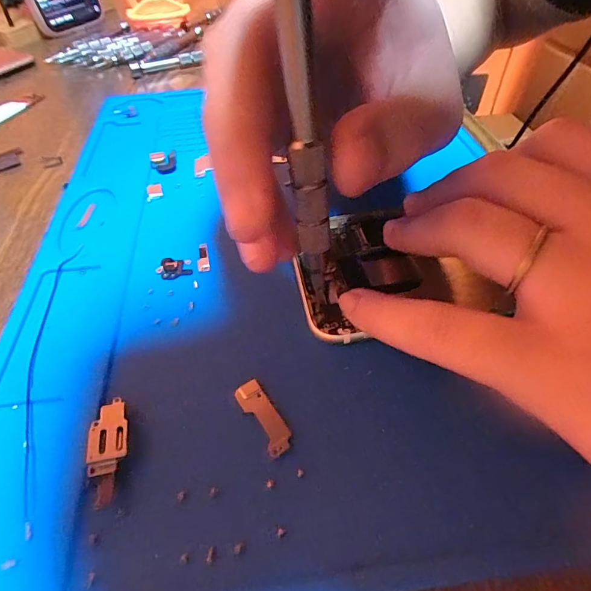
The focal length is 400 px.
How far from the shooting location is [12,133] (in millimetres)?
276

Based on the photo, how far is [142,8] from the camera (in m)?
0.407

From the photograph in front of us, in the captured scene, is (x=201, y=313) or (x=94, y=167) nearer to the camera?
(x=201, y=313)

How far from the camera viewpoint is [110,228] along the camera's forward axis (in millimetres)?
194

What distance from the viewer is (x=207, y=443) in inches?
4.61

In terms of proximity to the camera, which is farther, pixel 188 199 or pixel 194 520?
pixel 188 199

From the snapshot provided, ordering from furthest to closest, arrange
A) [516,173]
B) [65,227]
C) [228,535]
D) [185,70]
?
[185,70], [65,227], [516,173], [228,535]

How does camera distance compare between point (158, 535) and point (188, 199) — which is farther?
point (188, 199)

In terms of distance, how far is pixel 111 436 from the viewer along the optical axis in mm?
114

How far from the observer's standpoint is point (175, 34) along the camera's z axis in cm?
39.9

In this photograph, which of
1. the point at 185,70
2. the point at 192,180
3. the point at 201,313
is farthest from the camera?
the point at 185,70

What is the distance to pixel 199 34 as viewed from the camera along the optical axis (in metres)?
0.406

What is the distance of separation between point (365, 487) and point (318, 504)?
14 millimetres

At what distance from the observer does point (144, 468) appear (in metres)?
0.112

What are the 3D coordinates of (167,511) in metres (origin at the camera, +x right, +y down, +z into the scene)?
(-0.034, 0.057, 0.105)

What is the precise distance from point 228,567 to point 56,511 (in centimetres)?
4.9

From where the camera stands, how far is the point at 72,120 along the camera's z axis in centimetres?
28.5

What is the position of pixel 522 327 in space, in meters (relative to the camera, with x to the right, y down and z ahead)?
(0.057, 0.008, 0.102)

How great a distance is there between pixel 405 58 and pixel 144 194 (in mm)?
140

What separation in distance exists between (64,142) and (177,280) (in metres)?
0.167

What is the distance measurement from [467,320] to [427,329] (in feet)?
0.035

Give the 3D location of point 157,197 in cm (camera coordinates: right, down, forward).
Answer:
(-7.1, -5.1, 20.8)

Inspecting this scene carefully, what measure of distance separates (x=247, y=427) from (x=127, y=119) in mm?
248
